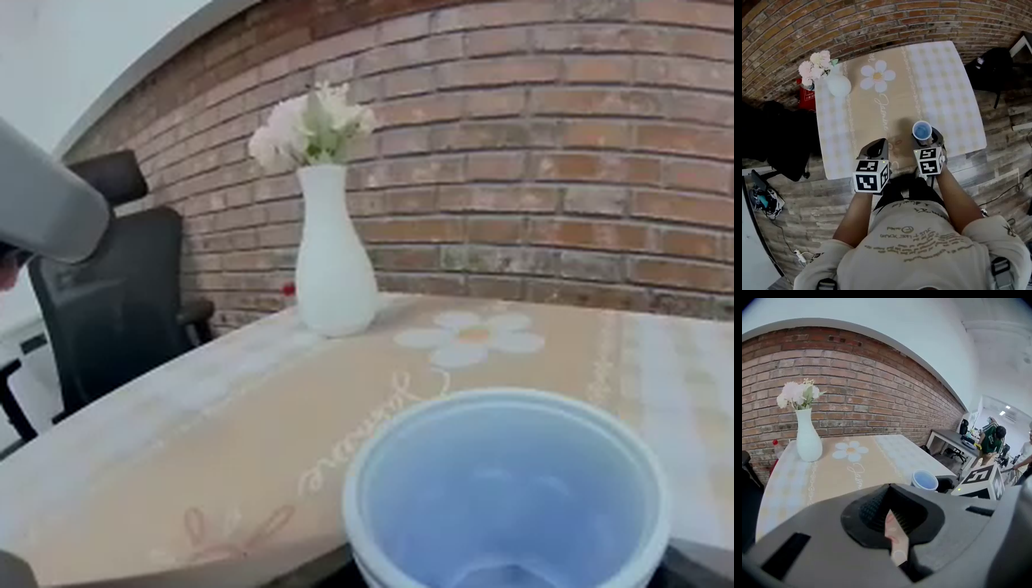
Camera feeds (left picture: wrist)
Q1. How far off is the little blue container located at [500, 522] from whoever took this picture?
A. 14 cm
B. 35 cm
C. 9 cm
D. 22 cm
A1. C.

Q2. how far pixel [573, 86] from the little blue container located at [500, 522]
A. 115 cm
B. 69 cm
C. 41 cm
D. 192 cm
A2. B.

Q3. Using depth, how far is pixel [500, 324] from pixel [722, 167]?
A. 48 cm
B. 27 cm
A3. A.

